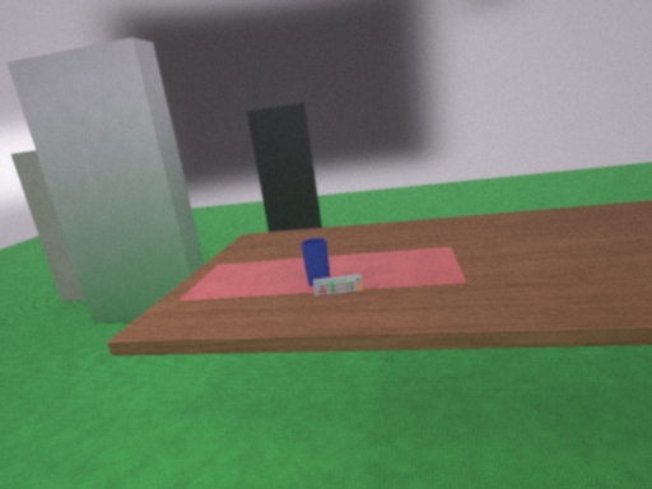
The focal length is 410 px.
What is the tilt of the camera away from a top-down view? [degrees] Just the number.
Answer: 73
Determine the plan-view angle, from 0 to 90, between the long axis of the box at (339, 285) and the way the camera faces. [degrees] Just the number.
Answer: 87
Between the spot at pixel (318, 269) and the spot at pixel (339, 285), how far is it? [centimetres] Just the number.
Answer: 6.1
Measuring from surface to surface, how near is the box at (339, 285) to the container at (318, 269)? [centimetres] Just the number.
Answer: 1.5
